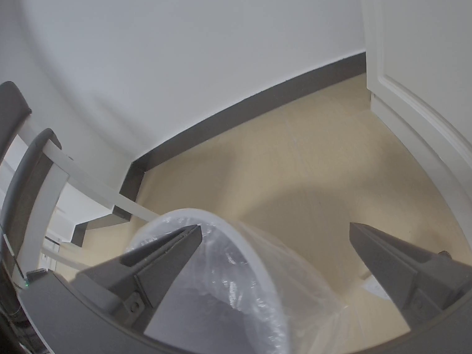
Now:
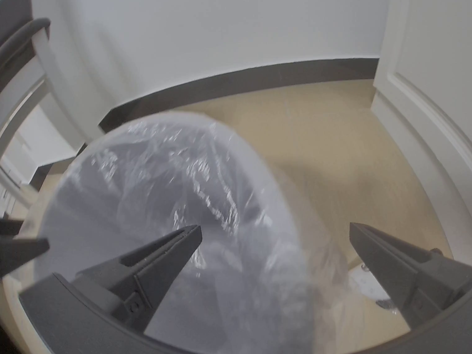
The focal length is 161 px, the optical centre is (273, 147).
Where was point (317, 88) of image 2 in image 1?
[314, 99]
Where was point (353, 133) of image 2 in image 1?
[357, 141]
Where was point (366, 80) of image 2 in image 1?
[361, 75]
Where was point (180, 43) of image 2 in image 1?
[176, 93]
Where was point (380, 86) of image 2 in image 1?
[374, 89]
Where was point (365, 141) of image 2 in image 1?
[370, 147]
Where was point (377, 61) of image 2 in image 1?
[365, 57]
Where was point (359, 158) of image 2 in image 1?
[366, 168]
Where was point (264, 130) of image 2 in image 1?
[273, 157]
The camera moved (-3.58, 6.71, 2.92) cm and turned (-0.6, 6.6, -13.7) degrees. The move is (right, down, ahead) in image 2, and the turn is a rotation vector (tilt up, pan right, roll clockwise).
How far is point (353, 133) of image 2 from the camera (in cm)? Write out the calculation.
Same point in image 1: (357, 141)
Lens distortion: too large to triangulate
Depth by eye ≈ 40.7 cm
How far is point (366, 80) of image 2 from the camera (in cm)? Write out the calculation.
Same point in image 1: (361, 75)
Lens distortion: too large to triangulate
Depth by eye ≈ 59.0 cm
